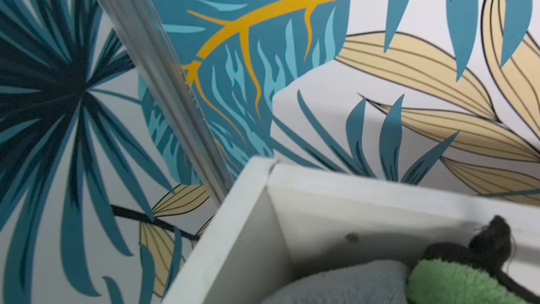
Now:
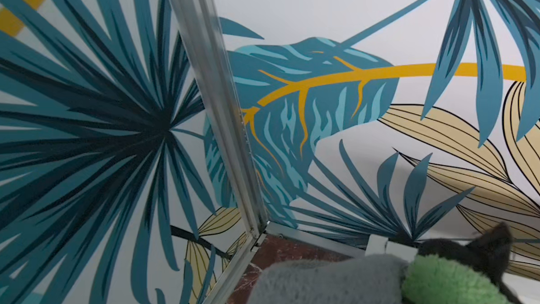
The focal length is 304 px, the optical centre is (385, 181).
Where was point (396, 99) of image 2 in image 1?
[351, 27]
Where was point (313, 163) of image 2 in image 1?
[274, 124]
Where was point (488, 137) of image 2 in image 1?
[467, 65]
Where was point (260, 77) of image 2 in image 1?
[192, 20]
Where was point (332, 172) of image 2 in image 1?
[296, 133]
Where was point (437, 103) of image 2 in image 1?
[400, 26]
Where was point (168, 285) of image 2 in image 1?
[120, 272]
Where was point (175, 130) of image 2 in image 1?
[95, 91]
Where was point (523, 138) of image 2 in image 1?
[510, 61]
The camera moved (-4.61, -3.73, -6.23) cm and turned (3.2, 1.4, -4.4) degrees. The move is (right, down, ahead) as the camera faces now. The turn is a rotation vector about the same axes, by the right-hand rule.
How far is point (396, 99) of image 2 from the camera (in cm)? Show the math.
Same point in image 1: (351, 27)
Lens distortion: small, but non-square pixels can throw off triangulation
Estimated depth ≈ 38.8 cm
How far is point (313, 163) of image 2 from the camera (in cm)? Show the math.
Same point in image 1: (274, 124)
Lens distortion: small
Without the rotation = (274, 124) rotated by (-3.2, -1.4, 4.4) degrees = (271, 132)
Shift in x = 271 − 313 = -42 px
Pixels from centre = 271 − 385 = -114 px
Depth = (focal length × move right − pixels from centre × move ahead) ÷ shift = (304 × (-4.61) − (-114) × (-6.23)) ÷ (-42) = (-1401.44 − 710.22) ÷ (-42) = -2111.66 ÷ (-42) = 50.3 cm
